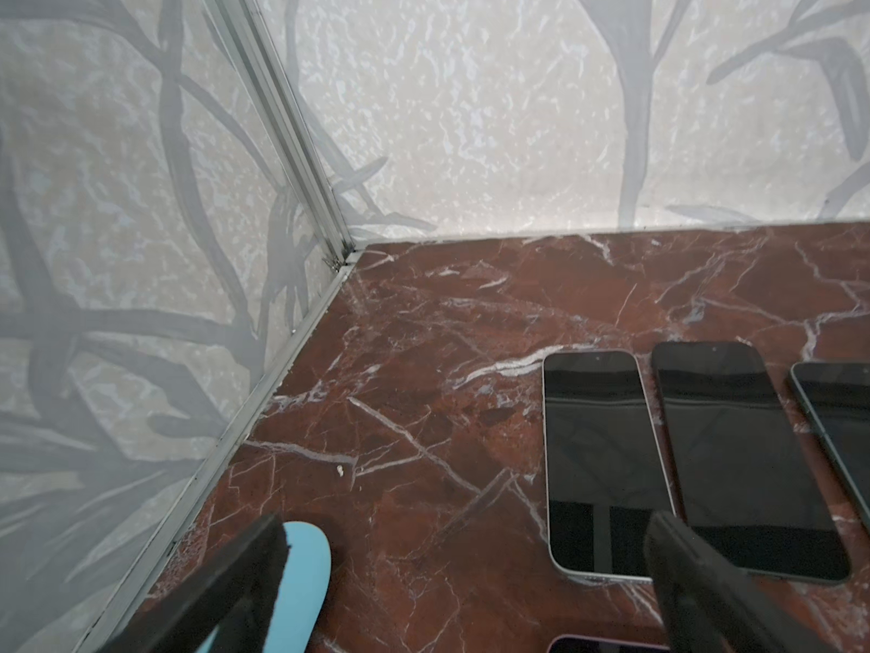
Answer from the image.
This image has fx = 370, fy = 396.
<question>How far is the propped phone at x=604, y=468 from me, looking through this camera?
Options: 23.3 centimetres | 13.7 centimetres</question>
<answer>23.3 centimetres</answer>
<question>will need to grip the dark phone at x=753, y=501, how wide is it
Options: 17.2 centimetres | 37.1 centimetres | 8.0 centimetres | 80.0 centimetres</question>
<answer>8.0 centimetres</answer>
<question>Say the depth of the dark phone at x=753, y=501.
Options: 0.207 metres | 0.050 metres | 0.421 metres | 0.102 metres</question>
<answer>0.207 metres</answer>
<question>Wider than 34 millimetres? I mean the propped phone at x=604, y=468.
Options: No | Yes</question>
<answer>Yes</answer>
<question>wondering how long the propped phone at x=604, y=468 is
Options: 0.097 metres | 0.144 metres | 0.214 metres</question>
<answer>0.144 metres</answer>
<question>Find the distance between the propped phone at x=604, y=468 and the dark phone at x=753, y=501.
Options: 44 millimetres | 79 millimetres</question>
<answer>79 millimetres</answer>
